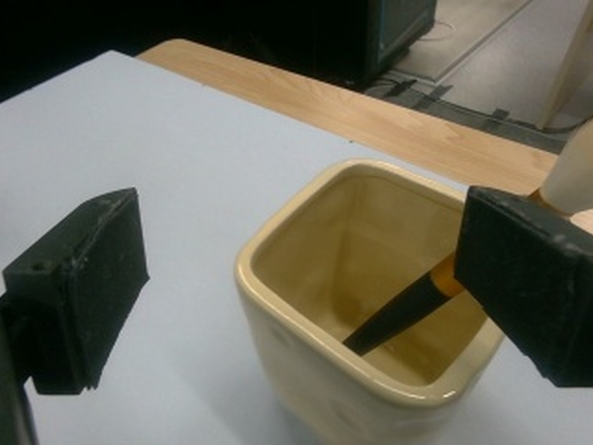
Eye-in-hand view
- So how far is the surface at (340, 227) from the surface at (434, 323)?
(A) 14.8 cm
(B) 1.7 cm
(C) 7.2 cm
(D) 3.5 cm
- (C)
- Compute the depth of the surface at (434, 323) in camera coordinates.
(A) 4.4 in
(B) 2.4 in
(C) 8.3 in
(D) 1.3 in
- (C)
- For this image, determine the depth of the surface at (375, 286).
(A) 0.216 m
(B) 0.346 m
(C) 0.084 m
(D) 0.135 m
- (A)
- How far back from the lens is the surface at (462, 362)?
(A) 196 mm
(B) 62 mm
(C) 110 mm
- (C)
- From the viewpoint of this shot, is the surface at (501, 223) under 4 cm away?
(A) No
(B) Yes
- (A)
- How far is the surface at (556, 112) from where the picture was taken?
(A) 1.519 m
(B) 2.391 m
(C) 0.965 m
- (A)
